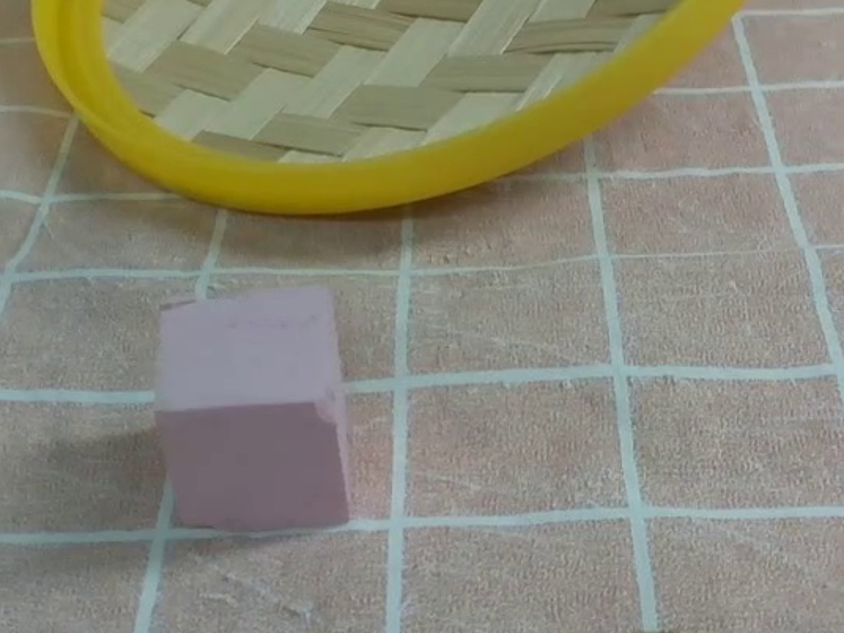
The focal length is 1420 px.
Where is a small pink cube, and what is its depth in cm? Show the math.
Pixel: (249, 370)
Edge pixels: (239, 295), (262, 530)
Span in the image = √((262 - 239)² + (530 - 295)²) = 236 px
Actual span ≈ 4.7 cm
Depth = focal length × actual span / span in the image = 1420 × 4.7 / 236 = 28.3 cm
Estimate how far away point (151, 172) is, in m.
0.373
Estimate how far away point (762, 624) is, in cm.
26.0
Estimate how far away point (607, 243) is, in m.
0.346
